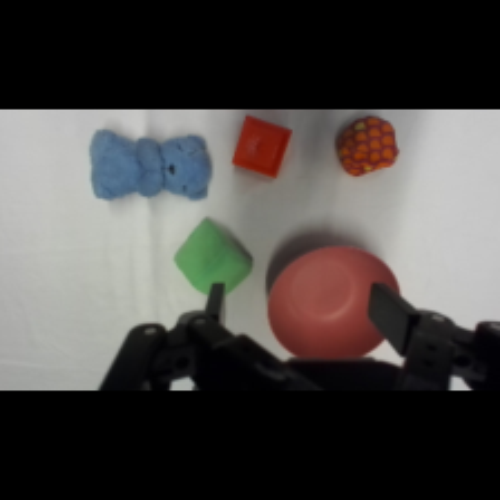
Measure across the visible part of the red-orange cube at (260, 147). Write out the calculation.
Physical span ≈ 5.2 cm
Edges: (239, 140), (282, 154)
Span in pixels = √((282 − 239)² + (154 − 140)²) = 45 px
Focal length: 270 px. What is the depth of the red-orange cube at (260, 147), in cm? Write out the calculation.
Depth = focal length × physical span / span in pixels = 270 × 5.2 / 45 = 31.2 cm
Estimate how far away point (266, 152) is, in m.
0.315
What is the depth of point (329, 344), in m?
0.402
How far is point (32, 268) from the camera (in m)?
0.410
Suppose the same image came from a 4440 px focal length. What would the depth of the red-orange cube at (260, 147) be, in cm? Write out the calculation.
Depth = focal length × physical span / span in pixels = 4440 × 5.2 / 45 = 513.1 cm
